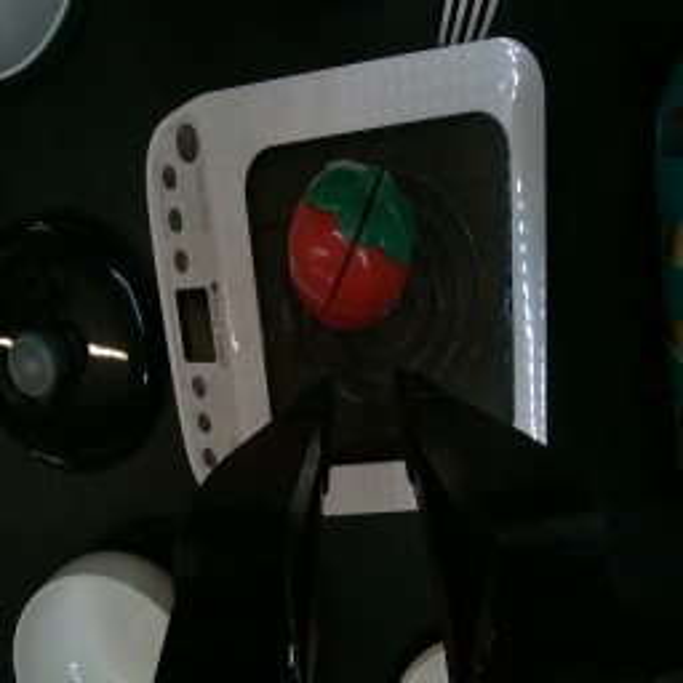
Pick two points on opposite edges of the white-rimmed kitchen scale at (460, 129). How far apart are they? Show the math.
True span ≈ 19.7 cm
Opposite edges: (165, 312), (543, 262)
Span in the image = √((543 − 165)² + (312 − 262)²) = 381 px
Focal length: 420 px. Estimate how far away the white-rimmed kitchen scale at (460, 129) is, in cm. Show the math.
Depth = focal length × true span / span in the image = 420 × 19.7 / 381 = 21.7 cm
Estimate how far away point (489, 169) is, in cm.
20.3
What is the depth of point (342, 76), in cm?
20.1
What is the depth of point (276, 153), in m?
0.209
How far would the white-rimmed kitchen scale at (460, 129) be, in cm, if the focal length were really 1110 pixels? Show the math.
Depth = focal length × true span / span in the image = 1110 × 19.7 / 381 = 57.4 cm
